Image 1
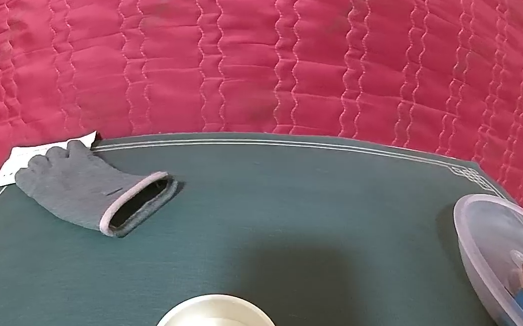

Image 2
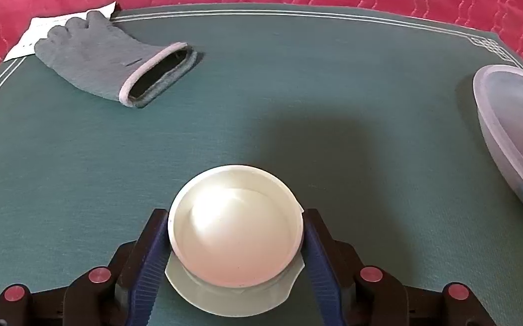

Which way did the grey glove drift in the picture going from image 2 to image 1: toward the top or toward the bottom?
toward the bottom

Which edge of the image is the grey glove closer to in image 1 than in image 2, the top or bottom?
bottom

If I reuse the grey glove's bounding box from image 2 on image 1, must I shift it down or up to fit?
down

